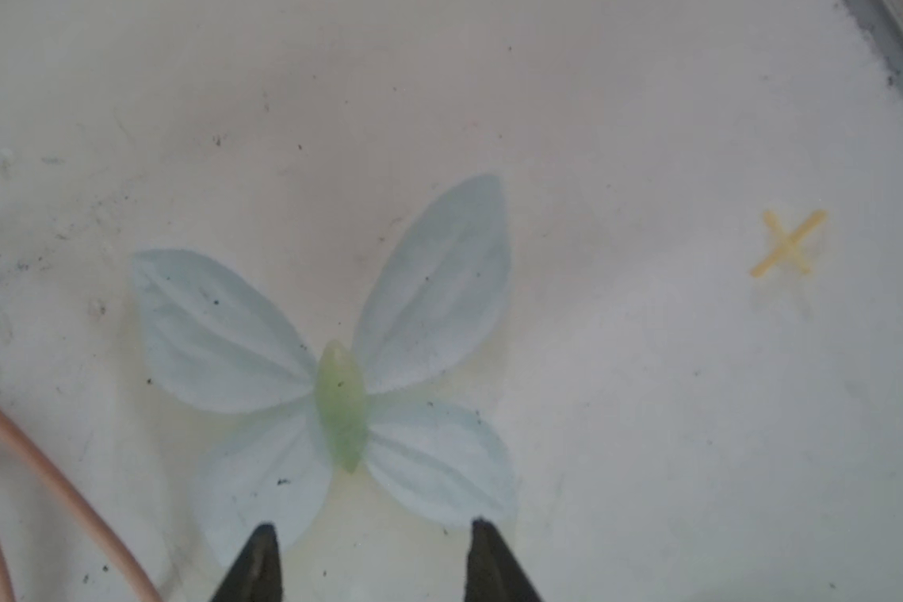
how much distance between gripper fingers and the printed butterfly at (335, 395)
No need to be exact. about 2 inches
